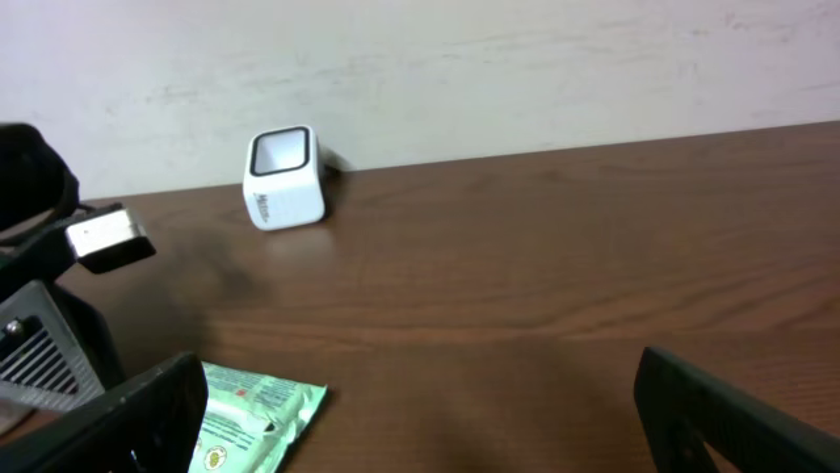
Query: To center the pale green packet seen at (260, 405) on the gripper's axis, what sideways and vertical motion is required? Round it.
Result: Move 10 centimeters left and 13 centimeters down to align with the pale green packet seen at (260, 405).
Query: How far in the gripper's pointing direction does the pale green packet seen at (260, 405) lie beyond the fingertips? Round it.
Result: Around 12 centimeters to go.
